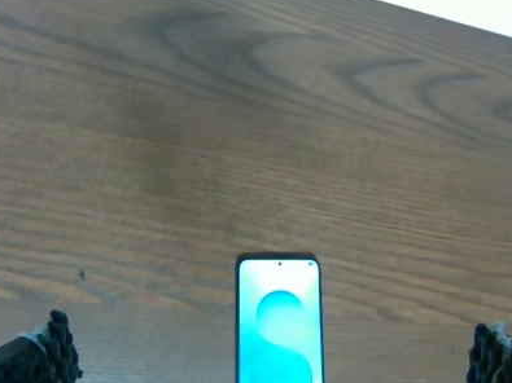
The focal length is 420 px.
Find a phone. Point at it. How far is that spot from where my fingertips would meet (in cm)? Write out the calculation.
Where the fingertips would meet: at (272, 353), depth ≈ 9.5 cm
Phone: at (280, 364), depth ≈ 34.9 cm
Ahead = object depth - fingertip depth = 34.9 - 9.5 = 25.4 cm
Right of the fingertips ≈ 0.4 cm
Down from the fingertips ≈ 9.9 cm
Straight-line distance = √(ahead² + right² + down²) = √(25.4² + 0.4² + 9.9²) = 27.3 cm
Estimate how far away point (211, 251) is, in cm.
36.2
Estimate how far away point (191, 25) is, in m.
0.40
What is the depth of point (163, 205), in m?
0.36
